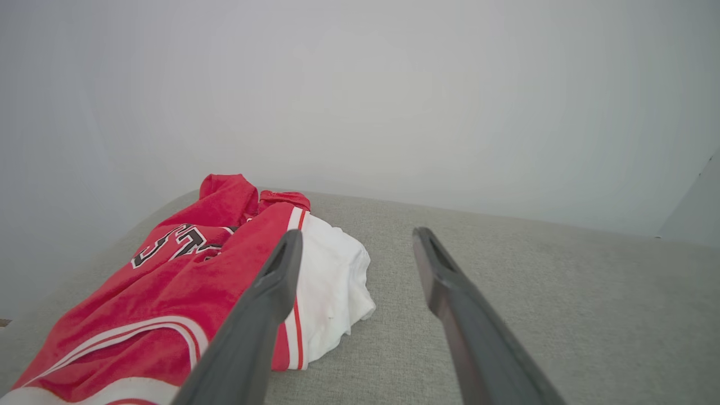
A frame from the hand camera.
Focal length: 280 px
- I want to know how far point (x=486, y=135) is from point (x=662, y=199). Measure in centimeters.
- 45.2 cm
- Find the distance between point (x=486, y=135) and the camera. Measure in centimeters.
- 56.0 cm
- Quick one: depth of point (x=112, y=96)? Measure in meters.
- 0.589 m
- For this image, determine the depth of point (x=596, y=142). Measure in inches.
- 21.7 in
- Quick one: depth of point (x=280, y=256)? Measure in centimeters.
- 9.4 cm
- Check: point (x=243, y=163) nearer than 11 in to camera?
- no
